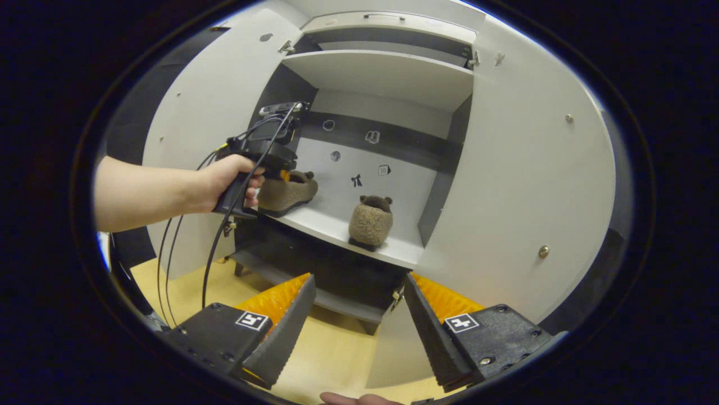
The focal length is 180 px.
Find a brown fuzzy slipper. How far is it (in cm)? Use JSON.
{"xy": [371, 224], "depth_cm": 29.6}
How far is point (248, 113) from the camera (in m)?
0.317
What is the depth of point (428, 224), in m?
0.433
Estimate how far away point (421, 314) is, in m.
0.094
